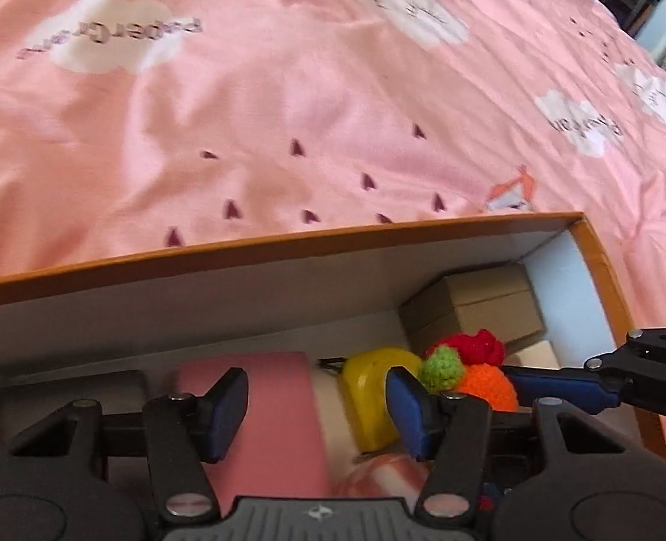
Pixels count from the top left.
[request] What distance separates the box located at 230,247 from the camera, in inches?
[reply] ~5.1 inches
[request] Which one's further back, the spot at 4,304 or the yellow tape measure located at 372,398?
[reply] the yellow tape measure located at 372,398
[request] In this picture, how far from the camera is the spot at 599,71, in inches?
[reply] ~23.4 inches
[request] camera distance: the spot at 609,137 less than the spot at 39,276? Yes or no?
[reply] no
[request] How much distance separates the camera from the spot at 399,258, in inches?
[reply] ~7.3 inches
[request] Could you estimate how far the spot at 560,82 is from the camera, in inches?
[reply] ~20.7 inches
